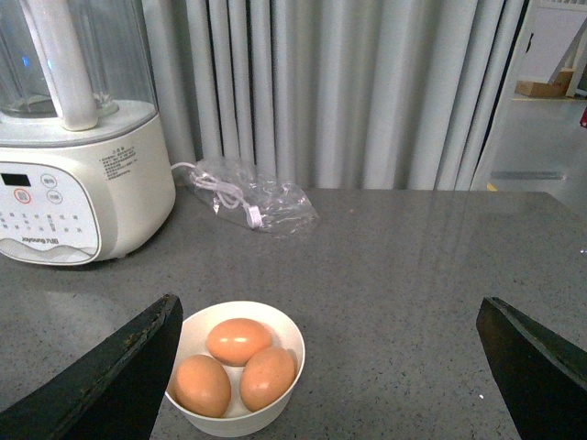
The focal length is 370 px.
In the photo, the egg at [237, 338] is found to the left of the gripper.
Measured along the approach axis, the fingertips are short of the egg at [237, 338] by 15 cm.
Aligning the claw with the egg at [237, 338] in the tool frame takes 6 cm to the left and 18 cm down.
